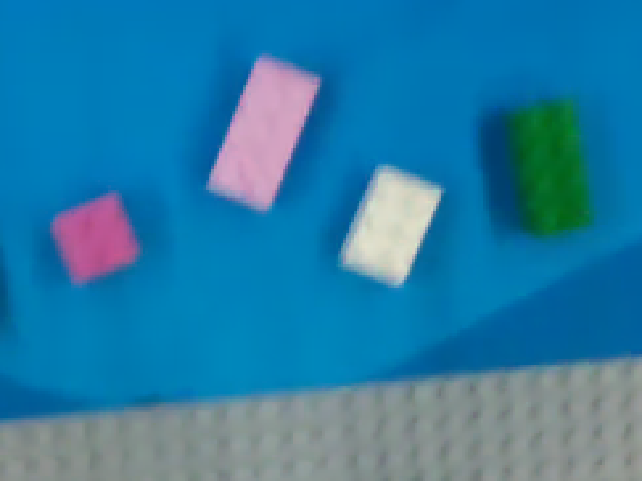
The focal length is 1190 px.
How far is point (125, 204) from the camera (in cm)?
30.5
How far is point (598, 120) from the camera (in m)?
0.31
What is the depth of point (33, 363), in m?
0.31
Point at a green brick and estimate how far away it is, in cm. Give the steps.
Position in the image: (553, 204)
Edges: (539, 107), (560, 232)
Size in the image = √((560 − 539)² + (232 − 107)²) = 127 px
Real size ≈ 3.3 cm
Depth = focal length × real size ÷ size in the image = 1190 × 3.3 ÷ 127 = 30.9 cm
